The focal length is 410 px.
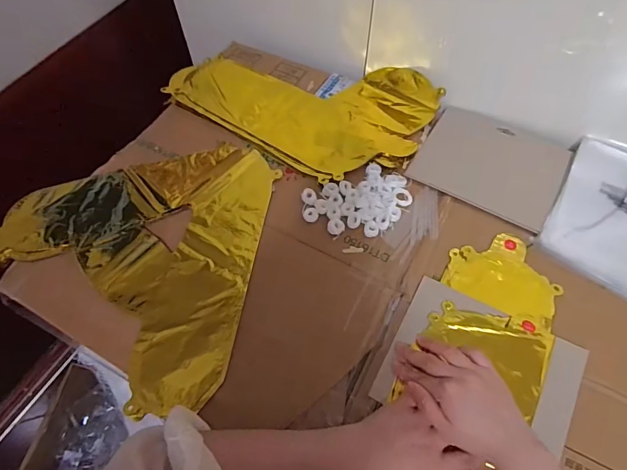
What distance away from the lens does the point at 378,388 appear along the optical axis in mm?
463

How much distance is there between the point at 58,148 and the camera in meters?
0.899

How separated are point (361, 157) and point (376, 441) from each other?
0.378 m

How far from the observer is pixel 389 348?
1.584ft

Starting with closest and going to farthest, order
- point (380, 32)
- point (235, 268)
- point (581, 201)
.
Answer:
point (235, 268)
point (581, 201)
point (380, 32)

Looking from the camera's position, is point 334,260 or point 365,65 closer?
point 334,260

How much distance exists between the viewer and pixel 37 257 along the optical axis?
0.537 m

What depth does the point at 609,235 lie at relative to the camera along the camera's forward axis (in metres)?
0.559

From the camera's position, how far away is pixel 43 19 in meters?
0.836

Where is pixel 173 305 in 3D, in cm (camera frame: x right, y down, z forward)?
(-17.8, 8.9, 50.7)

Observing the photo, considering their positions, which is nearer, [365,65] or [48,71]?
[365,65]

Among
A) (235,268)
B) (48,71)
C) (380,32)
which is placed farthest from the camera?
(48,71)

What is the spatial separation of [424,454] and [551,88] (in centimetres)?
53.8

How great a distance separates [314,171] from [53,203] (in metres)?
0.389

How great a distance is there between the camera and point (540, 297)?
1.674 feet

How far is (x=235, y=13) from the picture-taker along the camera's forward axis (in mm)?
781

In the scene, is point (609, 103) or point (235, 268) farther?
point (609, 103)

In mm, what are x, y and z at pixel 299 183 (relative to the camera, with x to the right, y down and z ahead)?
(-21, -75, 593)

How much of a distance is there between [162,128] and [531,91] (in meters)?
0.580

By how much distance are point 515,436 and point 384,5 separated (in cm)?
58.2

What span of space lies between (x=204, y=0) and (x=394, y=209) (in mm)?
589

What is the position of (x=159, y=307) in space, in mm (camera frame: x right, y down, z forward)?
(-195, 92, 503)

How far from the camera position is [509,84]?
25.11 inches
